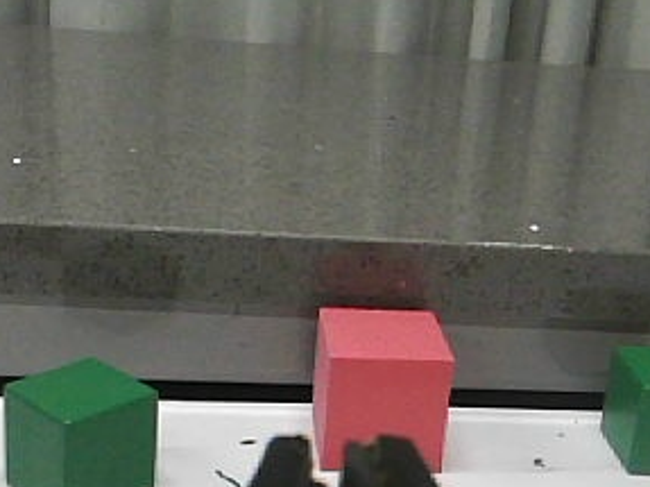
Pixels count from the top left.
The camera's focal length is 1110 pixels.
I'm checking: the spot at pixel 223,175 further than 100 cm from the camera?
nope

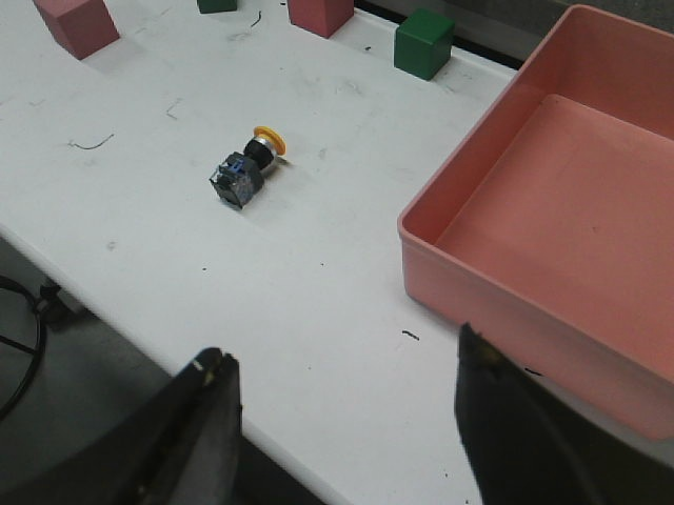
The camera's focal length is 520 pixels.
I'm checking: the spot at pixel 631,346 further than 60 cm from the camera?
nope

